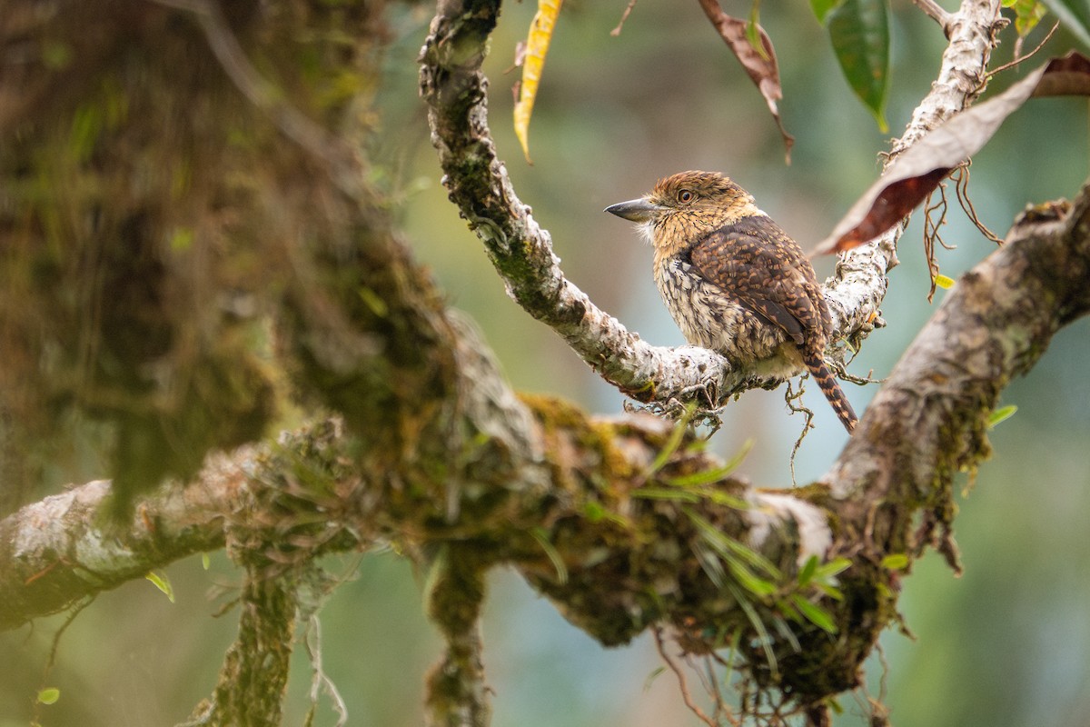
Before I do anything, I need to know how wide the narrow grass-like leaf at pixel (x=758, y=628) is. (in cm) 0.5 cm
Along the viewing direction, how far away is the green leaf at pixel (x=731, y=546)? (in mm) 790 mm
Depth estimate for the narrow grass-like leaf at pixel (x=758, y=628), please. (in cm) 79.6 cm
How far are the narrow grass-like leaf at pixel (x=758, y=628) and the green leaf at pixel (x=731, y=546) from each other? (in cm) 4.6 cm
